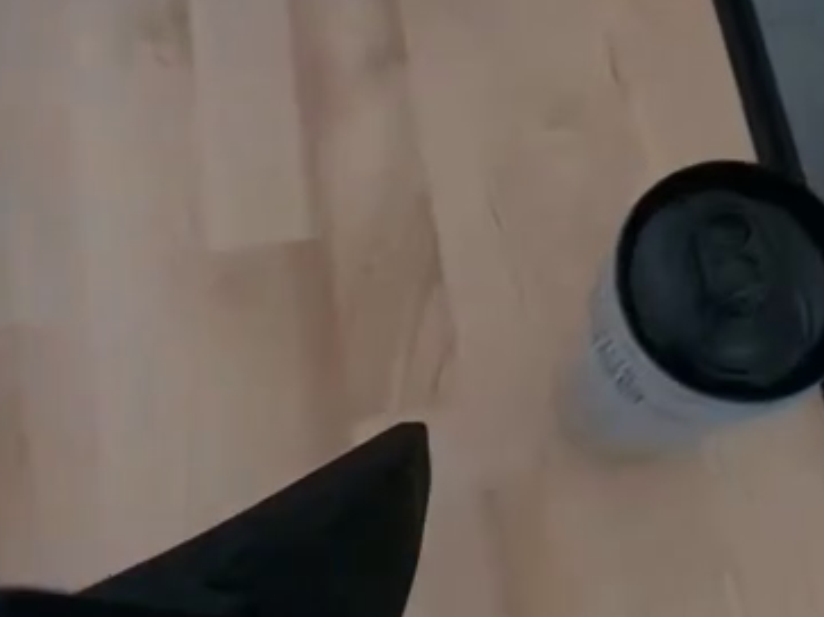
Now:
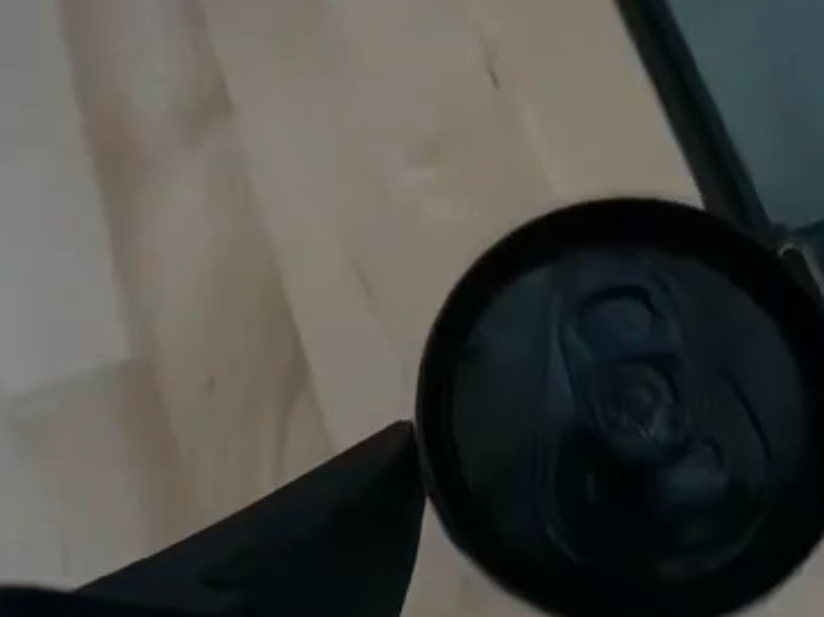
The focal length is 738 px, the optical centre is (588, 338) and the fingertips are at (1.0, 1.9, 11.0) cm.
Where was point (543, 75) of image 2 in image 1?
[653, 73]
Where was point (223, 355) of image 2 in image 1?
[380, 249]
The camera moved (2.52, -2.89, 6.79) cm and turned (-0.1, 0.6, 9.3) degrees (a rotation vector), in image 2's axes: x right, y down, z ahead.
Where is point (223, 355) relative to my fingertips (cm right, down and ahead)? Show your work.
Same point in image 1: (380, 249)
Lens distortion: small
Without the rotation = (380, 249) rotated by (0.1, -0.6, -9.3) degrees = (360, 283)
Disparity in x = 360 − 223 = 137 px
Pixels from centre = 360 − 588 = -228 px
Depth = (focal length × move right − pixels from centre × move ahead) ÷ disparity = (738 × 2.52 − (-228) × 6.79) ÷ 137 = (1859.76 − (-1548.12)) ÷ 137 = 3407.88 ÷ 137 = 24.9 cm
Right of the camera = (x − centre x) × depth ÷ focal length = (223 − 588) × 24.9 ÷ 738 = -12.3 cm
Down from the camera = (y − centre y) × depth ÷ focal length = (355 − 338) × 24.9 ÷ 738 = 0.6 cm
Offset = (right, down, depth) − fingertips = (-12.3, 0.6, 24.9) − (1.0, 1.9, 11.0) = (-13.3, -1.3, 13.9) cm
Between the fingers? no
